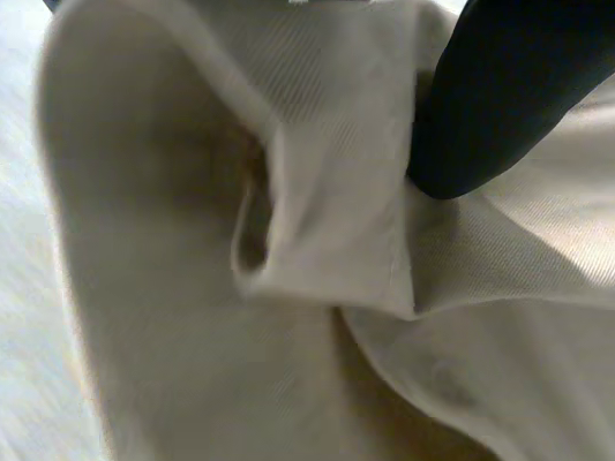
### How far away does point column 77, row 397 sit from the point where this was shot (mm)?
664

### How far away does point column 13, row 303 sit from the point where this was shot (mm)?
686

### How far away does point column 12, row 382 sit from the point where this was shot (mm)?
661

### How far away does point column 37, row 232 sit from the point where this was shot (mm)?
713

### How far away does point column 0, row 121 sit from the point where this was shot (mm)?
745

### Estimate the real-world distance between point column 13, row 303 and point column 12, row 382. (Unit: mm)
112

